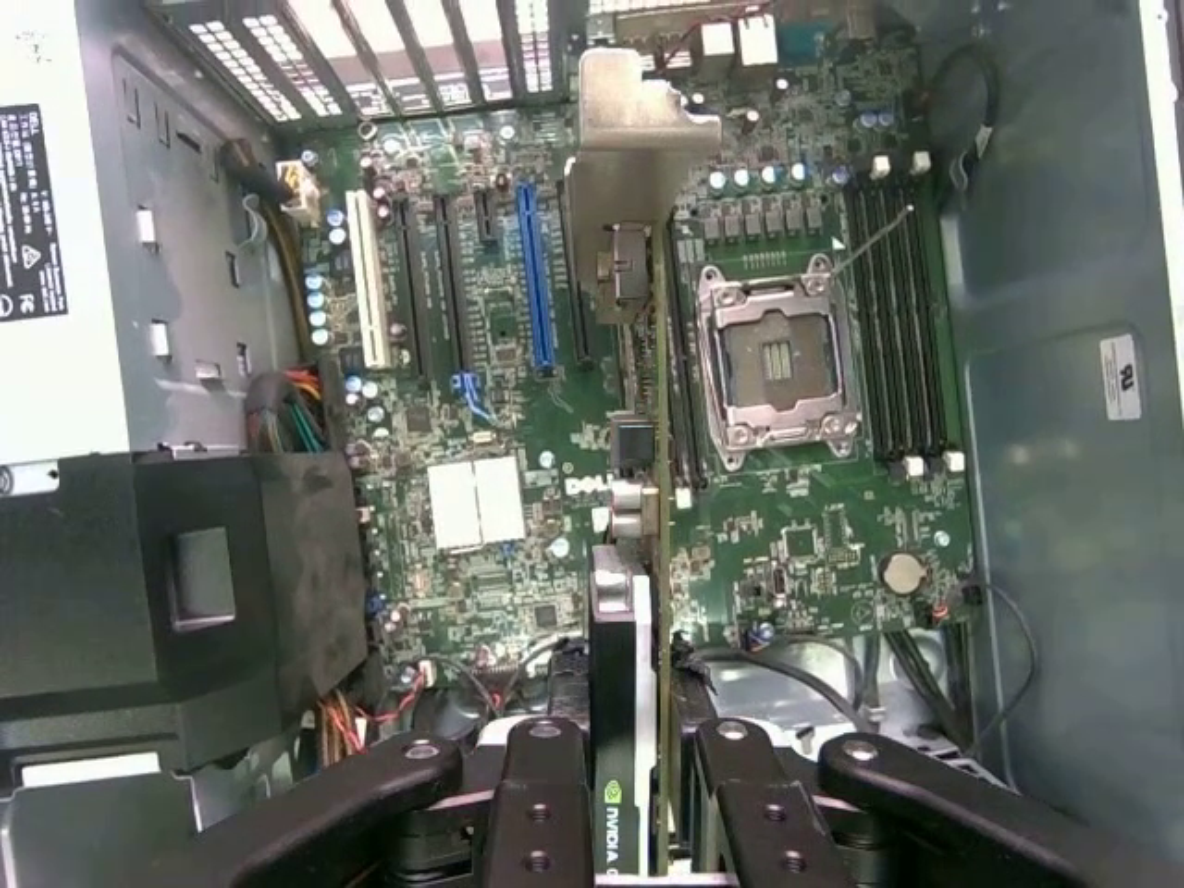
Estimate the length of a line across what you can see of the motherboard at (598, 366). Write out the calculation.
Physical size ≈ 30.4 cm
Edges: (343, 398), (945, 325)
Size in the image = √((945 - 343)² + (398 - 325)²) = 606 px
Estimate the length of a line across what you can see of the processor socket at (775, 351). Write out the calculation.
Physical size ≈ 8.2 cm
Edges: (767, 280), (787, 444)
Size in the image = √((787 - 767)² + (444 - 280)²) = 165 px
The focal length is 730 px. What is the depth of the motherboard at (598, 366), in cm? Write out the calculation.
Depth = focal length · physical size / size in the image = 730 · 30.4 / 606 = 36.6 cm
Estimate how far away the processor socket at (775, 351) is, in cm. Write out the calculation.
Depth = focal length · physical size / size in the image = 730 · 8.2 / 165 = 36.3 cm
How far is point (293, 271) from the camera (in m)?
0.356
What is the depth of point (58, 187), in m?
0.220
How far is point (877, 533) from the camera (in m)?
0.370
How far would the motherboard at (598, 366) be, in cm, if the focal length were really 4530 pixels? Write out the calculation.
Depth = focal length · physical size / size in the image = 4530 · 30.4 / 606 = 227.2 cm
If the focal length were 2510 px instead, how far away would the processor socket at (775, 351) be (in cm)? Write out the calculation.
Depth = focal length · physical size / size in the image = 2510 · 8.2 / 165 = 124.7 cm
